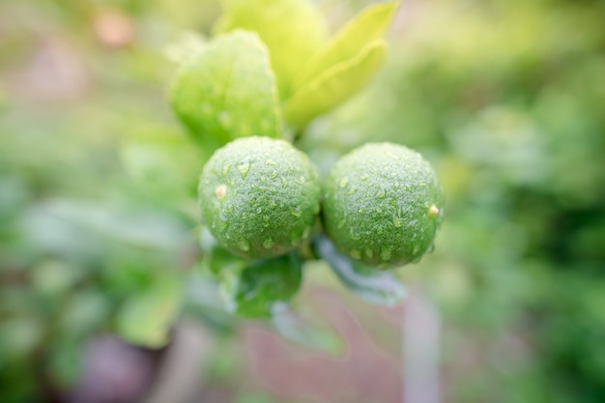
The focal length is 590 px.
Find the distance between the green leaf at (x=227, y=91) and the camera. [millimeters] 206mm.
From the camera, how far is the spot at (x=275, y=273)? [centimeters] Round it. 22cm.
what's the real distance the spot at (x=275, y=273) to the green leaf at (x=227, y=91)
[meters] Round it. 0.07m.
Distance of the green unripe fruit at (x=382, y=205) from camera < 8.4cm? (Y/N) N.
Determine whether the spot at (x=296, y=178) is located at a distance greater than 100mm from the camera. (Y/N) Y.
